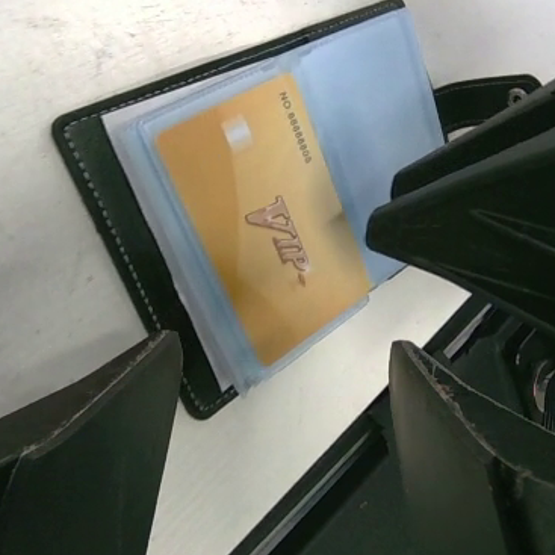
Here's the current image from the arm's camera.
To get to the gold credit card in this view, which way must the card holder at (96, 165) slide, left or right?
right
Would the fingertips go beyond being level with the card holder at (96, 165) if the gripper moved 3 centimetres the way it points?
no
